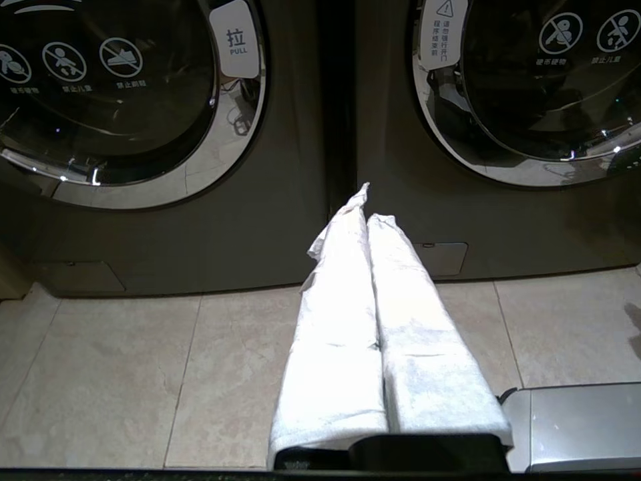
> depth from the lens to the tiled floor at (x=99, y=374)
92 cm.
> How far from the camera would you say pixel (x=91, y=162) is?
72 cm.
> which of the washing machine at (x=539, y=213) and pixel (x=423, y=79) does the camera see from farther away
The washing machine at (x=539, y=213).
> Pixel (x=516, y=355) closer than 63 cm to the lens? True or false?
False.
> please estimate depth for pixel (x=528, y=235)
88 cm.
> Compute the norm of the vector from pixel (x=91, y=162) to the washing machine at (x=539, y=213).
81 cm.
